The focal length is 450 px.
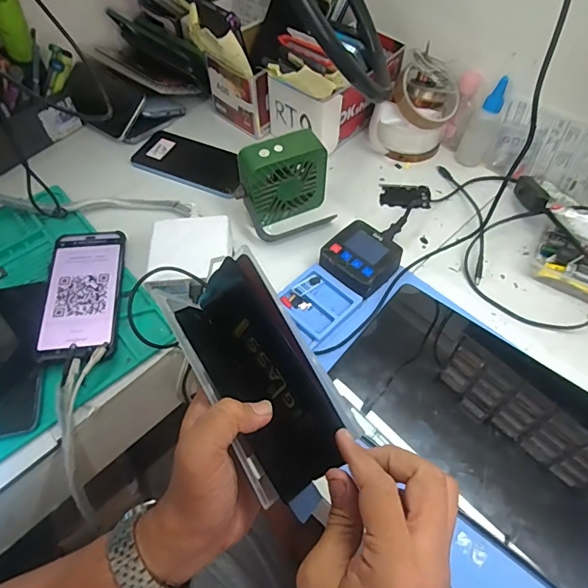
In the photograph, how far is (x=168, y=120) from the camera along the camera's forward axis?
26.08 inches

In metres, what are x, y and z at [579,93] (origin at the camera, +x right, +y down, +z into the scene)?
(0.320, -0.224, 0.501)

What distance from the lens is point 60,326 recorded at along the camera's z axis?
45.3 centimetres

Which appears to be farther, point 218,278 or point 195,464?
point 218,278

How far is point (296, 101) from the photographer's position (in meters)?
0.576

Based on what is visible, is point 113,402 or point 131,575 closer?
point 131,575

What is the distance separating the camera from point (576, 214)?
0.479 metres

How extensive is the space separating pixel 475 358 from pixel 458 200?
27.7 cm

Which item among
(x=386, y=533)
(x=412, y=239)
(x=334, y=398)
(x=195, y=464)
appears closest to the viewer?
(x=386, y=533)

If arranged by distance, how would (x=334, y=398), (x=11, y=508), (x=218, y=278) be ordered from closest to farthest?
(x=334, y=398) → (x=218, y=278) → (x=11, y=508)

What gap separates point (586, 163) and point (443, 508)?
1.549 feet

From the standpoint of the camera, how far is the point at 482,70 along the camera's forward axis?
1.851ft

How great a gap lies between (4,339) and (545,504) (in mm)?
861

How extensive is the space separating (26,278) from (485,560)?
0.528 metres

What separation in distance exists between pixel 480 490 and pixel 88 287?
427 mm

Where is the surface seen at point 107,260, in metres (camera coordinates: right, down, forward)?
(-0.209, -0.038, 0.502)

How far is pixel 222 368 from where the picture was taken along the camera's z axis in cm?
38.4

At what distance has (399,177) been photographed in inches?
23.71

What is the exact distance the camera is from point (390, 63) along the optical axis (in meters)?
0.610

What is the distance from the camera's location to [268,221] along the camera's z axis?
0.544 metres

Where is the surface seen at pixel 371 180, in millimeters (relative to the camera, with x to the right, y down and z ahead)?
(104, -151, 597)

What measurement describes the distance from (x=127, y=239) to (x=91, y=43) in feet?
1.194
